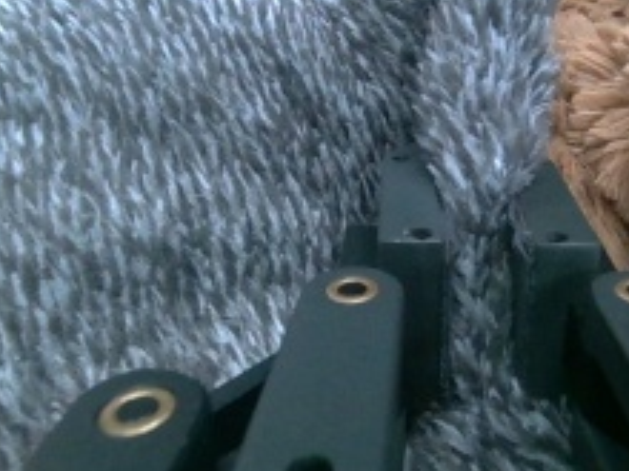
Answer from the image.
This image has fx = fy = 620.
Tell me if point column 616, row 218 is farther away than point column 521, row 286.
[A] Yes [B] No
A
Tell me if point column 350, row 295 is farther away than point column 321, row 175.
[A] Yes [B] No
B
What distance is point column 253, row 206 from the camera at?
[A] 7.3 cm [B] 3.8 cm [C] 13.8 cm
C
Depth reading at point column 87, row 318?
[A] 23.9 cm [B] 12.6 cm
B
